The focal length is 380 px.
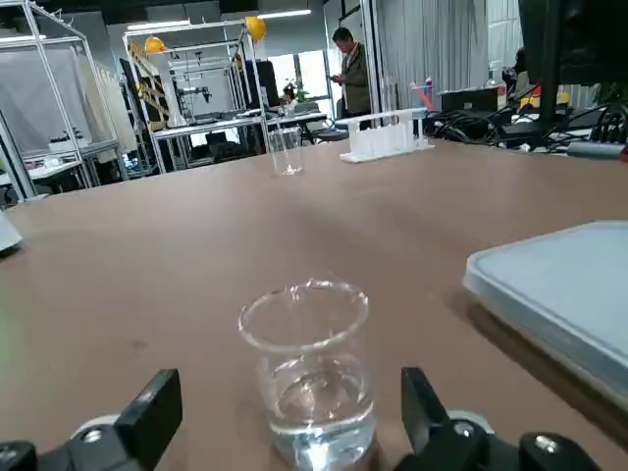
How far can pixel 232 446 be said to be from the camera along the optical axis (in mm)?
191

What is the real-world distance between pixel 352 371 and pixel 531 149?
2.551ft

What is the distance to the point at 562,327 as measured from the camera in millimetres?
188

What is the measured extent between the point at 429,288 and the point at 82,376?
0.872 ft

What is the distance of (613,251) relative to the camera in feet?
0.81

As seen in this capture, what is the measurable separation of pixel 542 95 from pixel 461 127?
253mm

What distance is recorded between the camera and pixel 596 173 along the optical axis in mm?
543

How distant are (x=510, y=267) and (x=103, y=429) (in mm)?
237

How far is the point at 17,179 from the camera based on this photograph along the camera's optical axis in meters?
1.10

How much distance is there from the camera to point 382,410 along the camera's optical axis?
200mm

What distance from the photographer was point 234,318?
31.1 centimetres

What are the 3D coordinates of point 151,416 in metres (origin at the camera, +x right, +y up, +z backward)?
(-0.050, -0.054, -0.114)

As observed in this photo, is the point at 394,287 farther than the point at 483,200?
No

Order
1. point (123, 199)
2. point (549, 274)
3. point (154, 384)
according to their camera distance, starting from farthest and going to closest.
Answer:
point (123, 199) > point (549, 274) > point (154, 384)

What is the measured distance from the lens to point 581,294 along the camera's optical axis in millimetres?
207

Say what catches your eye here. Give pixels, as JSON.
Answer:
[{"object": "small beaker", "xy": [315, 392]}]

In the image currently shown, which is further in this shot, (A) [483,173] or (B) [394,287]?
(A) [483,173]

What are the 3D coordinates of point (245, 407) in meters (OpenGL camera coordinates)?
(-0.039, -0.097, -0.215)
